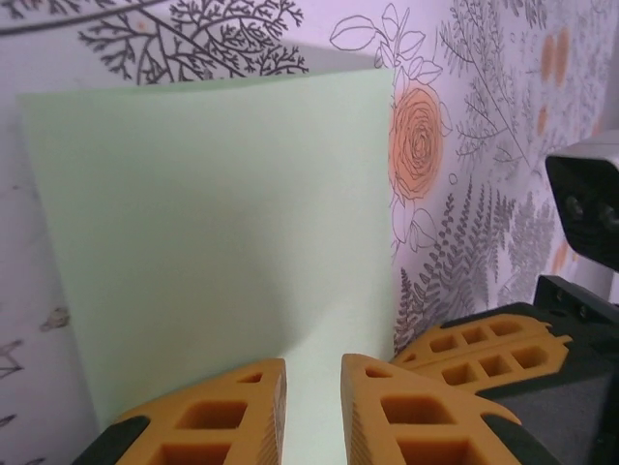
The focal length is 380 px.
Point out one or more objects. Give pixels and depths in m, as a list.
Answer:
- paper (213, 213): 0.077 m

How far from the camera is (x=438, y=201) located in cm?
15.5

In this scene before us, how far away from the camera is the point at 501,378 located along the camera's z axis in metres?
0.117

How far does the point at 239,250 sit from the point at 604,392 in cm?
11.0

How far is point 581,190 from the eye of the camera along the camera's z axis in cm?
13.0

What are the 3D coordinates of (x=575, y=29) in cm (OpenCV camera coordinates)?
(20.7, -15.5, 28.9)

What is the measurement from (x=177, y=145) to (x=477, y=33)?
0.147 meters

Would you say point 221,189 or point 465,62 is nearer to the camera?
point 221,189

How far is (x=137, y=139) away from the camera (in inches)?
2.53

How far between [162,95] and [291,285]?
0.053m

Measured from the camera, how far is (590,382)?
0.350ft

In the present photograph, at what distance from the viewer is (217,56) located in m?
0.073

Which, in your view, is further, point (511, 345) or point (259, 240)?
point (511, 345)

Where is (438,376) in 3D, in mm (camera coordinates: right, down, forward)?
(45, 48, 128)

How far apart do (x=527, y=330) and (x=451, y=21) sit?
0.116 m

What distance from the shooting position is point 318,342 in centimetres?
11.0

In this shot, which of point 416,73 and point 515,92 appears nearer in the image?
point 416,73

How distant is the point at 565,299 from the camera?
0.157m
